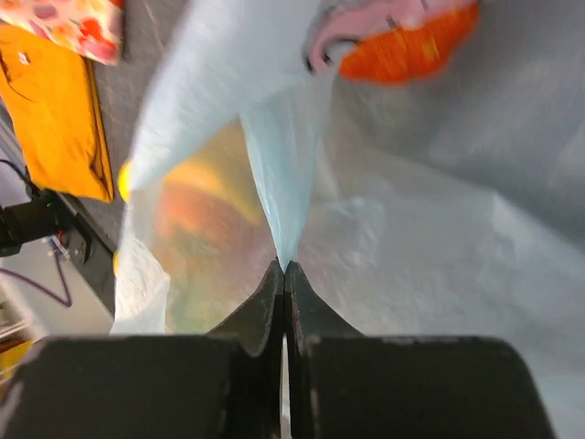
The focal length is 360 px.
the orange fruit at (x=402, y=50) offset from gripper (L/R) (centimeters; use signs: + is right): 6.0
